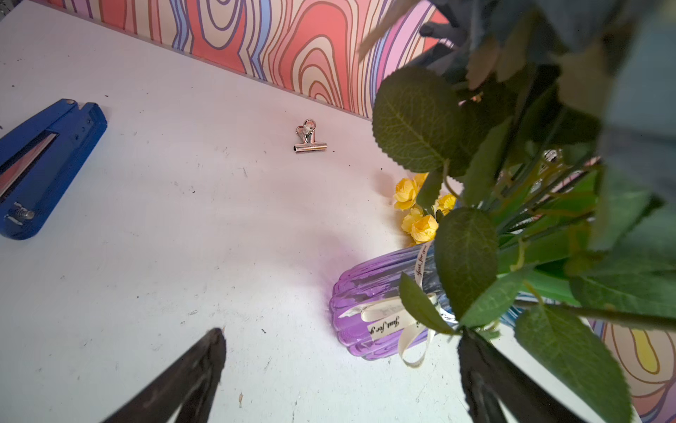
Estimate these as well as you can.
- Estimate how far from the lens the spot at pixel 378,363 is.
- 30.9 cm
- Find how much deeper the spot at pixel 130,43 is than the spot at pixel 207,352 in this image.
- 29.1 cm
- the spot at pixel 197,378 or the spot at pixel 252,405 nearer to camera
- The spot at pixel 197,378
- Which one's further back, the spot at pixel 287,139 or the spot at pixel 61,322?
- The spot at pixel 287,139
- Kindly provide the distance between the spot at pixel 252,405 and the spot at pixel 378,363.
- 15.7 cm
